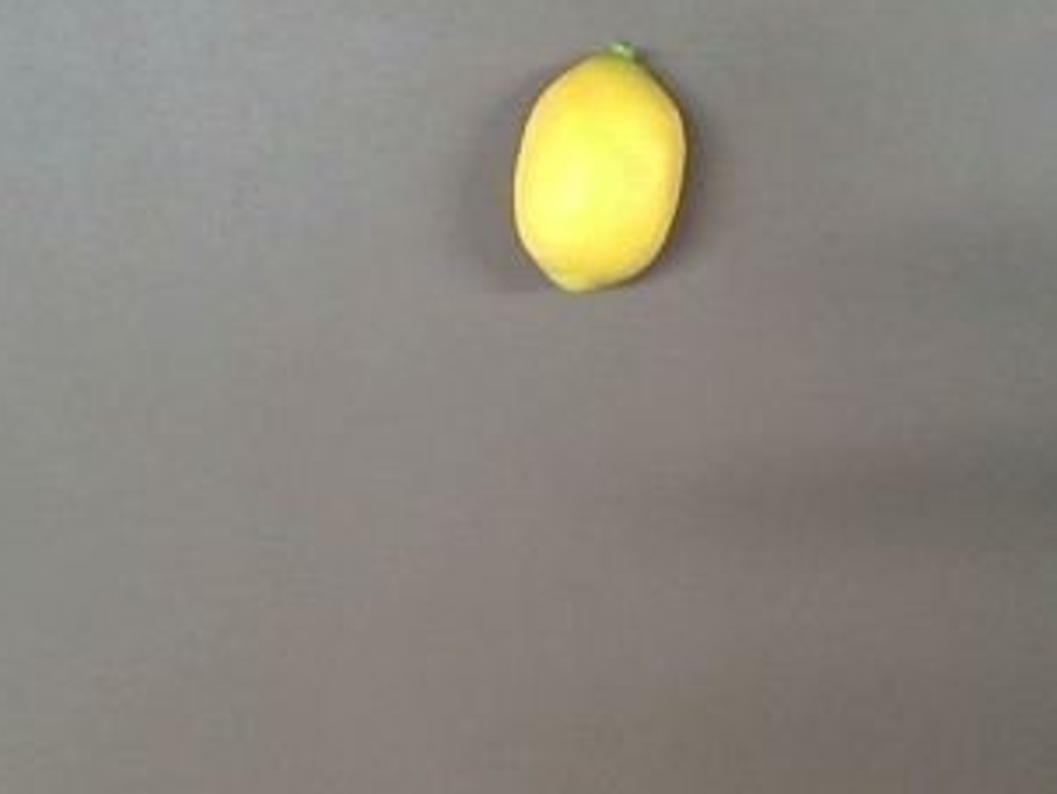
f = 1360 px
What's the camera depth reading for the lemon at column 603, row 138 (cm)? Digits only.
49.2
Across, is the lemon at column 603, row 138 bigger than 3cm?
Yes.
